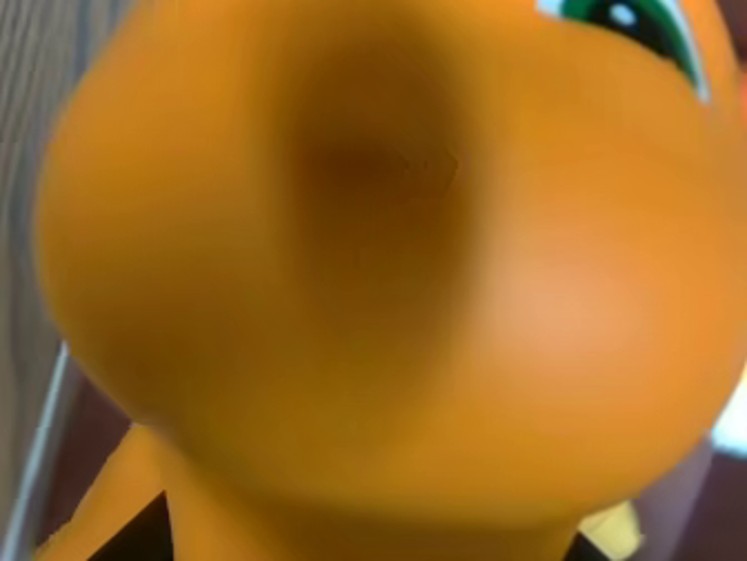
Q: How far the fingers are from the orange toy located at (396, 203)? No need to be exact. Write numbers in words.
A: Fifty-four millimetres.
